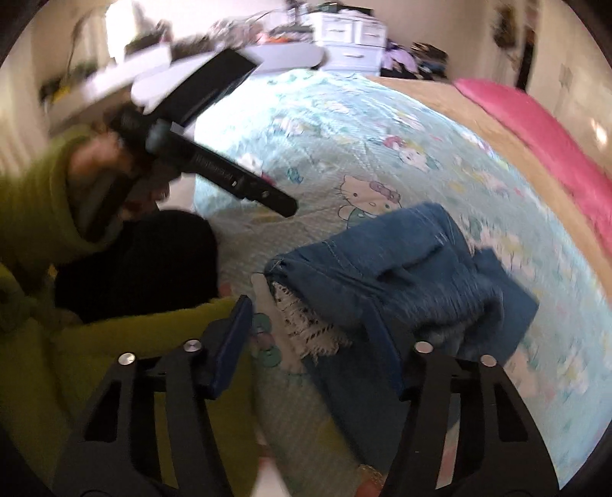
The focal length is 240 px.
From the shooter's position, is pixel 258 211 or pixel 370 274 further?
pixel 258 211

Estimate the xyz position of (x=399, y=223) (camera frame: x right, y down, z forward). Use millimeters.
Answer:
(86, -18, 203)

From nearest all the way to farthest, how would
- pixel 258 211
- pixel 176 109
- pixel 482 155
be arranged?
pixel 176 109 < pixel 258 211 < pixel 482 155

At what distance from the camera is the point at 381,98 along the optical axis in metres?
0.561

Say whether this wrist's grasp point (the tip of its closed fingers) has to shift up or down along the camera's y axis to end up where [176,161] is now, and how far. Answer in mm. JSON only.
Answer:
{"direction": "up", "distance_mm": 86}

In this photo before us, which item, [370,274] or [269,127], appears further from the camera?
[269,127]

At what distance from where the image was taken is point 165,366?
62 millimetres

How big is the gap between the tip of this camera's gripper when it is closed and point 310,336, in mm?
62

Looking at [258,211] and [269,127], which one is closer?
[258,211]

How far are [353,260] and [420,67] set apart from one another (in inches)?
91.78

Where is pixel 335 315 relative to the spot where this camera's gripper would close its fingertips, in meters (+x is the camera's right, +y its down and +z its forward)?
(0.020, 0.014, 0.031)

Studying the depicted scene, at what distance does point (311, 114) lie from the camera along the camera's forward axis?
1.479 feet

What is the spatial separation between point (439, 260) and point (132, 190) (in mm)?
252

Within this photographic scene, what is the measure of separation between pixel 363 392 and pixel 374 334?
9.0 centimetres

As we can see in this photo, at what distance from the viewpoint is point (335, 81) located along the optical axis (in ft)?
2.107

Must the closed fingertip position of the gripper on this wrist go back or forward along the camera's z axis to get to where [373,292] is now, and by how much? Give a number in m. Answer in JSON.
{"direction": "forward", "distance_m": 0.030}

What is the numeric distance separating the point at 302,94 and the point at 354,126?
0.797 ft

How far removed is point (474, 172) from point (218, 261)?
17.47 inches

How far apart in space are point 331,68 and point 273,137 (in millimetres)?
1388

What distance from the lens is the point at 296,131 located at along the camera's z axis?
1.283 feet

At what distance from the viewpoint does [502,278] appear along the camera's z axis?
0.599 ft

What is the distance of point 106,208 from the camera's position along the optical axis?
12.9cm

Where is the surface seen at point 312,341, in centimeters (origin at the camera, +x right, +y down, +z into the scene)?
(0.5, 7.8, 17.6)

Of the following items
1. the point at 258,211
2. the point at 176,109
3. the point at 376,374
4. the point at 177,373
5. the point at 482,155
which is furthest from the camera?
the point at 482,155

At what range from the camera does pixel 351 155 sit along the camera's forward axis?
0.347m

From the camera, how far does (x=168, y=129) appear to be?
109mm

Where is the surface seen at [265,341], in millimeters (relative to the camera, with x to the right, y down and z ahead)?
(-33, 80, 179)
